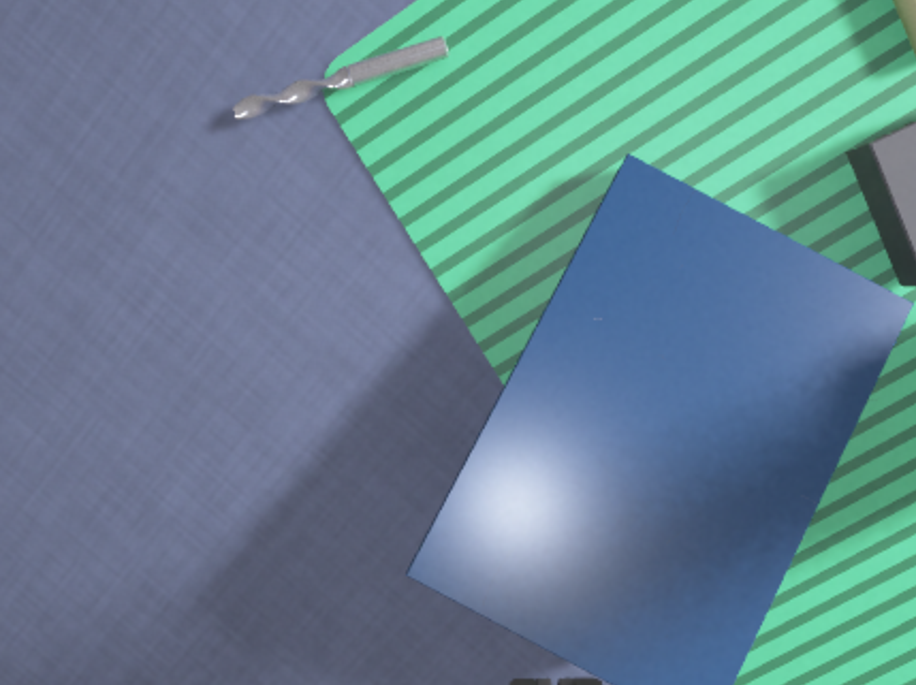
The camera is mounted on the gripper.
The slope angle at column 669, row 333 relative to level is 15°.
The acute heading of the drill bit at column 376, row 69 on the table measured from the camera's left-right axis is 15°.
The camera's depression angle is 81°.
